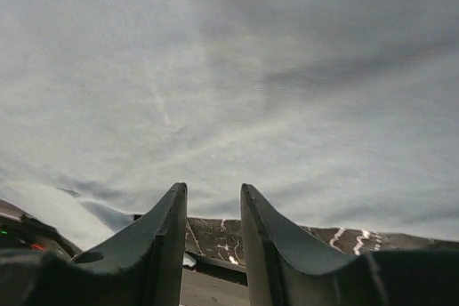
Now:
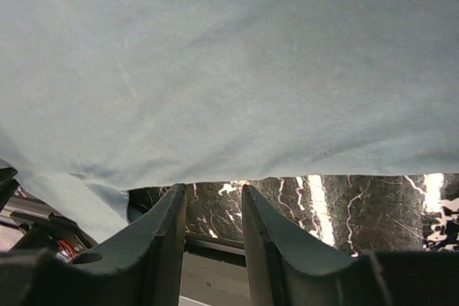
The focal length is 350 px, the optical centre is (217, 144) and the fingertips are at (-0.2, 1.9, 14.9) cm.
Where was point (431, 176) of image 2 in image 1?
out of view
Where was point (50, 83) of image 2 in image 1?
[42, 91]
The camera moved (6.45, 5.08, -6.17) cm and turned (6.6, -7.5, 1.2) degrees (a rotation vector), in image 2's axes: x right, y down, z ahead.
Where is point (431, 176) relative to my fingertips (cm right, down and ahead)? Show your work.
Same point in image 1: out of view, so can't triangulate
Estimated depth ≈ 20.6 cm
Right of the camera ≈ 12.8 cm
Down from the camera ≈ 1.9 cm
Offset = (right, down, depth) − fingertips = (12.8, 1.9, 20.6) − (-0.2, 1.9, 14.9) = (13.0, 0.0, 5.7) cm
Between the fingers? no
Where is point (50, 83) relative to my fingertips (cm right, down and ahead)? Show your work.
Same point in image 1: (42, 91)
Lens distortion: small
Corrected for the turn = (42, 91) rotated by (-6.6, 7.5, -1.2) degrees = (97, 136)
Shift in y = 136 − 83 = 53 px
Pixels from centre = 136 − 144 = -8 px
Depth = (focal length × move down − pixels from centre × move ahead) / shift = (350 × 5.08 − (-8) × (-6.17)) / 53 = (1778 − 49.36) / 53 = 1728.64 / 53 = 32.6 cm
Right of the camera ≈ -15.7 cm
Down from the camera ≈ -5.8 cm
Offset = (right, down, depth) − fingertips = (-15.7, -5.8, 32.6) − (-0.2, 1.9, 14.9) = (-15.5, -7.7, 17.7) cm
Between the fingers? no
